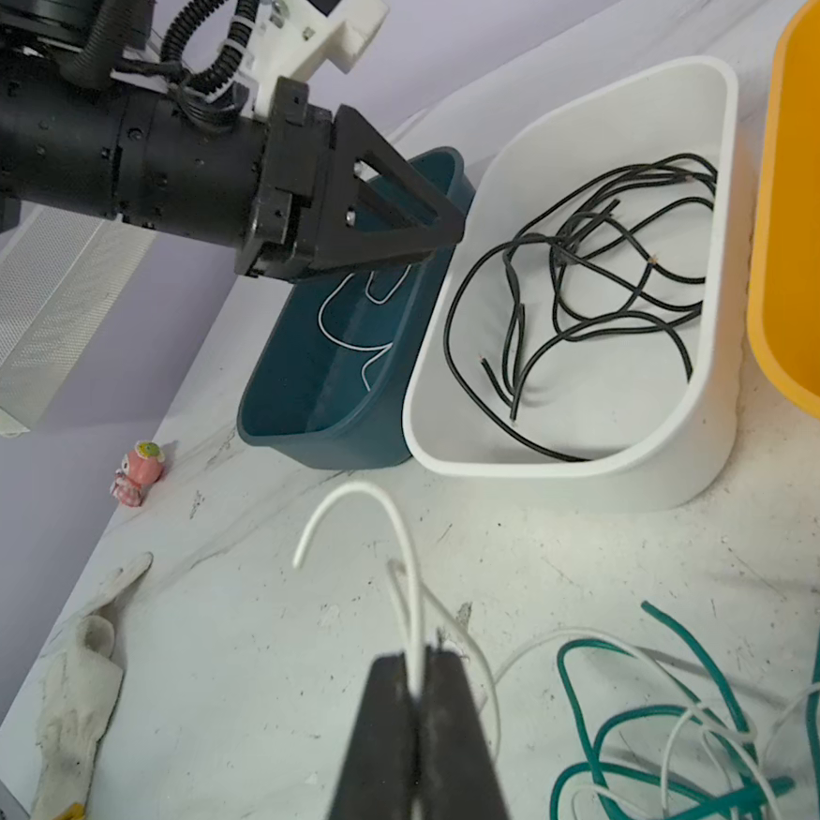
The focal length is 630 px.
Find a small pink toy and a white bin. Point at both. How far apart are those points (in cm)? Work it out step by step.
Small pink toy: at (143, 469), depth ~ 63.9 cm
White bin: at (612, 403), depth ~ 33.6 cm
Difference in the image plane ~ 39.0 cm
Depth difference = 63.9 - 33.6 = 30.3 cm
Total distance = sqrt(difference in the image plane**2 + depth difference**2) = sqrt(39.0**2 + 30.3**2) = 49.4 cm
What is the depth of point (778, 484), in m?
0.262
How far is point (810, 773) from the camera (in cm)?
20.7
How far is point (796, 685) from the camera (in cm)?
22.2
